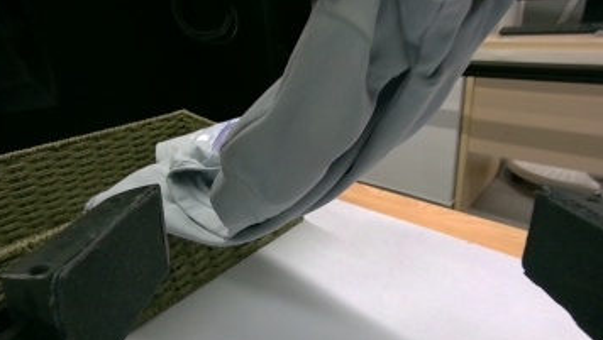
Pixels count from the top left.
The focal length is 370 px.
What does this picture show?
A grey piece of fabric hangs down over a woven basket on a white surface, with dark gripper fingers at the edges of the view.

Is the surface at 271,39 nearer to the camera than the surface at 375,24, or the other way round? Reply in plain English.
The surface at 375,24 is nearer.

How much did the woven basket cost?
Can't tell from the photo.

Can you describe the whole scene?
A light grey cloth stretches from the top of the view down to a greenish-brown woven basket, which sits on a white surface with a wooden edge. Two dark gripper fingers show at the left and right. Behind them, there is a black area on the left and what looks like office furniture on the right.

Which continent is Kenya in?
Africa.

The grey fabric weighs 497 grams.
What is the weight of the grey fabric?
The grey fabric weighs 497 grams.

